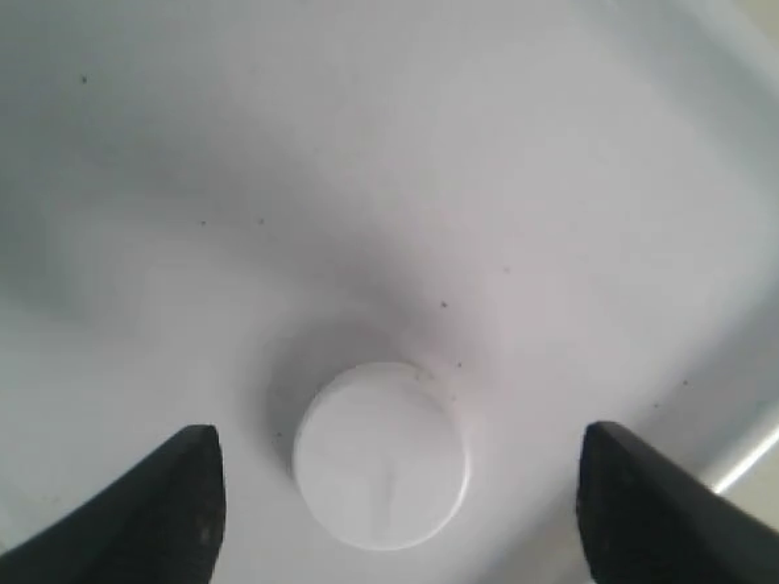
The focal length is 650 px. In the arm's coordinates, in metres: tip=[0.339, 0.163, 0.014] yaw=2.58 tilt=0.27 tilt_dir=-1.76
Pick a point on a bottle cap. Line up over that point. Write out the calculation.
Bottle cap: pixel (382, 454)
Where the gripper would land: (414, 418)
Error right in the image ≈ -0.008 m
Error up in the image ≈ -0.008 m
Image right, in the arm's axes = (cos(yaw), sin(yaw)) = (cos(2.58), sin(2.58)) = (-0.846, 0.533)
Image up, in the arm's axes = (-sin(yaw), cos(yaw)) = (-0.533, -0.846)
Move = error right × image right + error up × image up = -0.008 × (-0.846, 0.533) + (-0.008) × (-0.533, -0.846) = (0.011, 0.003) m
New position = tip + move = (0.339, 0.163) + (0.011, 0.003) = (0.350, 0.166) m
Length of the move = √(0.011² + 0.003²) = 0.011 m
Lined up already (within 0.02 m)? 0.011 < 0.02, so yes
